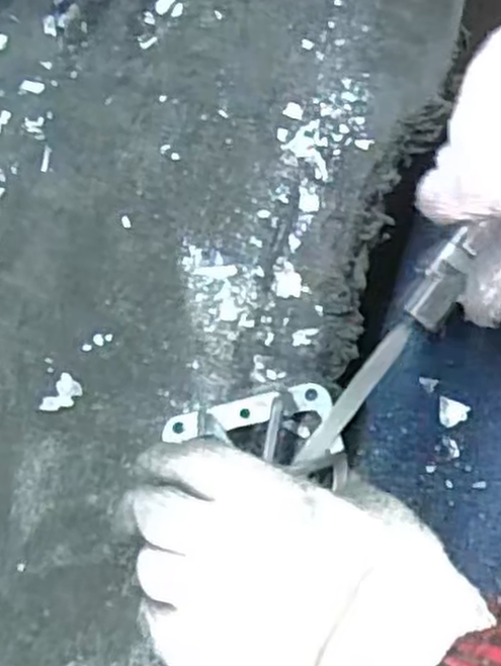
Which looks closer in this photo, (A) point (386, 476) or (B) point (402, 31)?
(B) point (402, 31)

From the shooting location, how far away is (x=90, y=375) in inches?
15.65

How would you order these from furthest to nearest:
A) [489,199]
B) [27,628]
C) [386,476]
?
[386,476] → [27,628] → [489,199]

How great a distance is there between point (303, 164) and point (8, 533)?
22.9cm

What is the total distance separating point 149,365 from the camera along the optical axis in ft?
1.306

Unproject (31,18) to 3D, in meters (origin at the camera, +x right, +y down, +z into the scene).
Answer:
(-0.116, -0.167, 0.414)

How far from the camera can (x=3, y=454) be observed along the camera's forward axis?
1.294 feet

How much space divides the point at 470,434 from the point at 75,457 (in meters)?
0.214

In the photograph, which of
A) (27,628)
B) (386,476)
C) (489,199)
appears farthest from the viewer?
(386,476)

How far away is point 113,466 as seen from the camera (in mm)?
393

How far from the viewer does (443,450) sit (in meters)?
0.448

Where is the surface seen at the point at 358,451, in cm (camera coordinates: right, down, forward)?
(6.1, 6.6, 45.1)

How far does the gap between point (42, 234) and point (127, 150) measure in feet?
0.201

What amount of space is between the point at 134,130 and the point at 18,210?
0.235 ft

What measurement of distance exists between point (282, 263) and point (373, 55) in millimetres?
121

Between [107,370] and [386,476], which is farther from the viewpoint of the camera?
[386,476]

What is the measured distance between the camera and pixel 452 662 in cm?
29.2

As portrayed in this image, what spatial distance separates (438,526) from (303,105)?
0.774 feet

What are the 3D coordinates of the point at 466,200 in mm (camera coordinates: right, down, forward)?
(96, -59, 347)

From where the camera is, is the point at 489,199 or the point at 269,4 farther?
the point at 269,4

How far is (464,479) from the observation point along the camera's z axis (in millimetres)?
441

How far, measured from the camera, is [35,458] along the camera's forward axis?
0.394 m

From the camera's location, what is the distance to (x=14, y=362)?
0.399 meters
